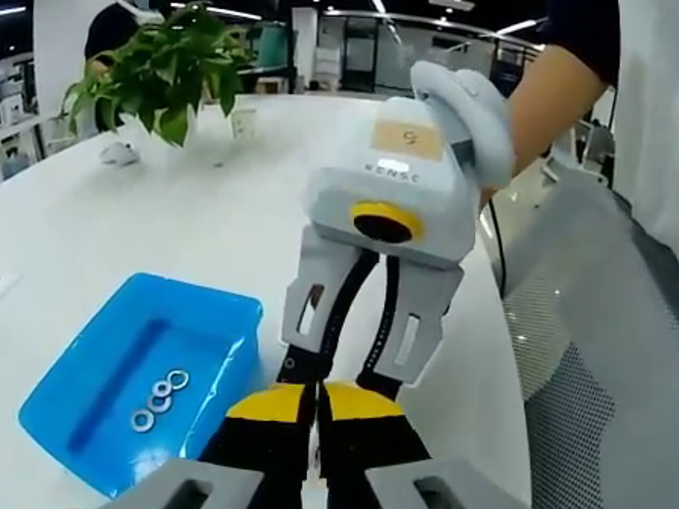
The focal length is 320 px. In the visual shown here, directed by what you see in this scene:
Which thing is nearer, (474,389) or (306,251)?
(306,251)

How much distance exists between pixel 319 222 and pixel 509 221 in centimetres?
249.2

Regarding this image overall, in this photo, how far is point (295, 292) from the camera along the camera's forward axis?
0.167 meters

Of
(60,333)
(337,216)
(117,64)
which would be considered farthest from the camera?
(117,64)

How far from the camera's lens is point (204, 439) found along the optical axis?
0.490 feet

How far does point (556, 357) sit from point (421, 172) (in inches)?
10.65

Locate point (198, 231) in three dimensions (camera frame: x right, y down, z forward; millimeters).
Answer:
(-185, -29, 391)

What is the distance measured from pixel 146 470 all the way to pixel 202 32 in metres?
0.673

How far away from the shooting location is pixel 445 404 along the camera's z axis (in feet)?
0.723

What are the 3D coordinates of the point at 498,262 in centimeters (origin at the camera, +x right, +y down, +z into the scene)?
(20.8, 1.2, 38.1)

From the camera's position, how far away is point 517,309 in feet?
1.082

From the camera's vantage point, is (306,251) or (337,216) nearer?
(337,216)

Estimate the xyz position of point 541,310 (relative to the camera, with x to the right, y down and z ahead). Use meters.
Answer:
(0.223, 0.063, 0.298)

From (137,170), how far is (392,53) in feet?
20.405

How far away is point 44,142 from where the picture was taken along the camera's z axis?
6.015 feet

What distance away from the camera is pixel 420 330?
0.500 ft

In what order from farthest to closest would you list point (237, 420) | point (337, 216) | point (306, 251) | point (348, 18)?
point (348, 18)
point (306, 251)
point (337, 216)
point (237, 420)

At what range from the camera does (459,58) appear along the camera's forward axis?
5.083 meters

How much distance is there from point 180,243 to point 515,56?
22.411 ft

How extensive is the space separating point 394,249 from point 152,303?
0.701 ft

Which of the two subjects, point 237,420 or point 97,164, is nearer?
point 237,420

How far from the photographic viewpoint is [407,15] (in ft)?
15.826

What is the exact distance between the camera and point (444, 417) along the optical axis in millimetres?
211
